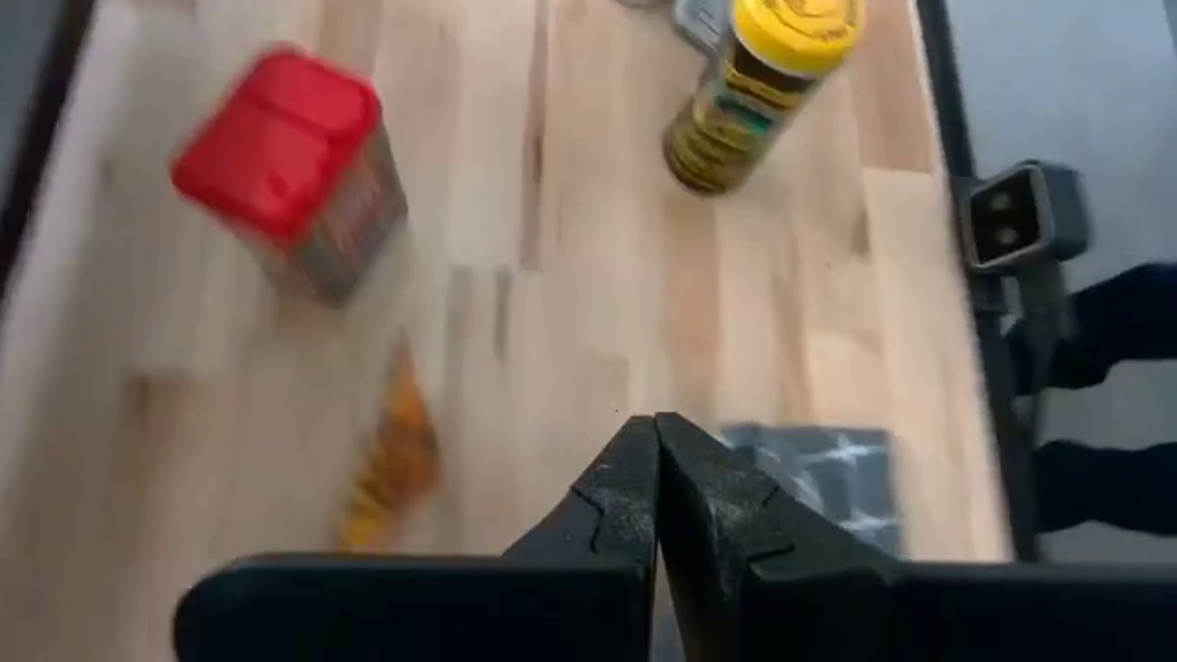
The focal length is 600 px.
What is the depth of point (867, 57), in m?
0.35
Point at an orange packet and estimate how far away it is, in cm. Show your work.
Location: (388, 462)
Edges: (371, 449), (439, 472)
Apparent span = √((439 − 371)² + (472 − 449)²) = 72 px
Real span ≈ 3.0 cm
Depth = focal length × real span ÷ apparent span = 600 × 3.0 ÷ 72 = 25.0 cm
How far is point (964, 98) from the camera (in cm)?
35.3
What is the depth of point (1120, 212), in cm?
131.5
